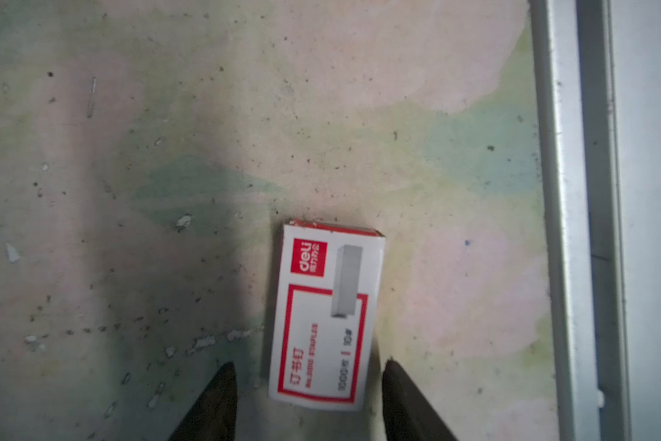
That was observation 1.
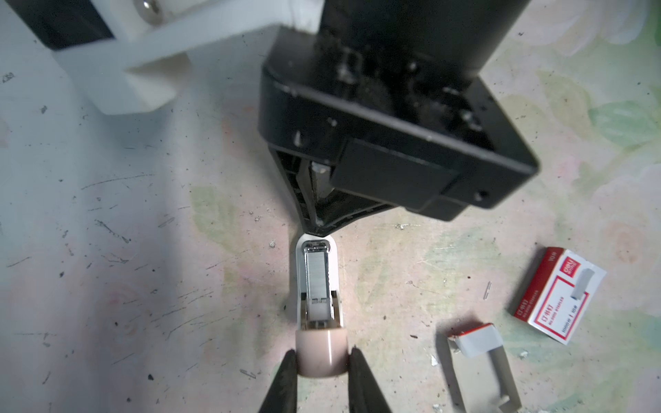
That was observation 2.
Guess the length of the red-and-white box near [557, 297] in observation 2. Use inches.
2 in
